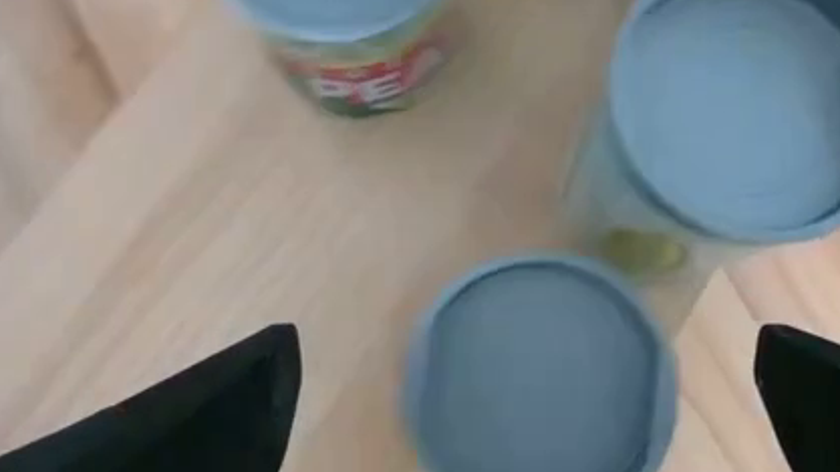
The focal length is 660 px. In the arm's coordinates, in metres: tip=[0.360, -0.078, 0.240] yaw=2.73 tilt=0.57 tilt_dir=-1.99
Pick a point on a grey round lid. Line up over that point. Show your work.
Grey round lid: at (542, 394)
Spot straight below the gripper: (519, 356)
Error right in the picture ≈ 0.005 m
Error up in the picture ≈ -0.009 m
Picture right, in the arm's axes = (cos(yaw), sin(yaw)) = (cos(2.73), sin(2.73)) = (-0.916, 0.400)
Picture up, in the arm's axes = (-sin(yaw), cos(yaw)) = (-0.400, -0.916)
Move = error right * picture right + error up * picture up = 0.005 * (-0.916, 0.400) + (-0.009) * (-0.400, -0.916) = (-0.001, 0.010) m
Goal = tip + move = (0.360, -0.078) + (-0.001, 0.010) = (0.359, -0.068) m
Distance to move = sqrt((-0.001)^2 + 0.010^2) = 0.010 m
Lined up to begin with (within 0.02 m)? 0.010 < 0.02, so yes
